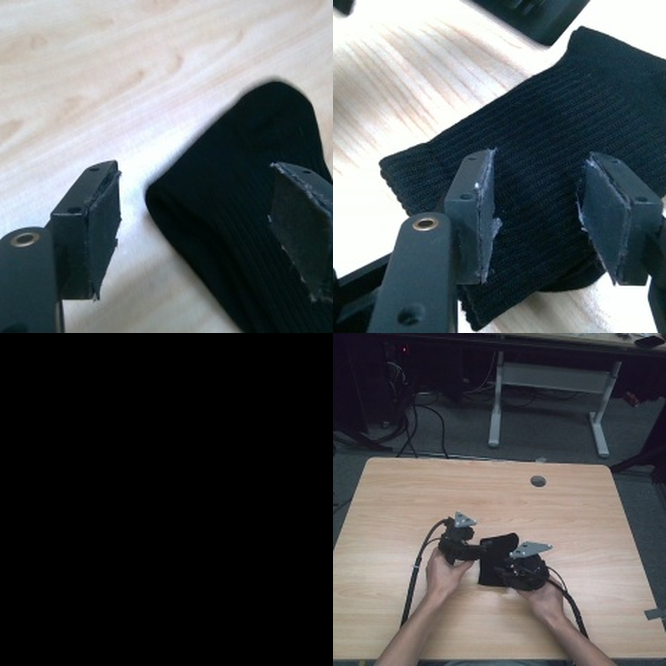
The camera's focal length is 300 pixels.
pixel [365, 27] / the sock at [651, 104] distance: 19.0 centimeters.
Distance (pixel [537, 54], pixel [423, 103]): 7.3 centimeters.
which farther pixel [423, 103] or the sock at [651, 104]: Pixel [423, 103].
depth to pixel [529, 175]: 11.4 centimeters.
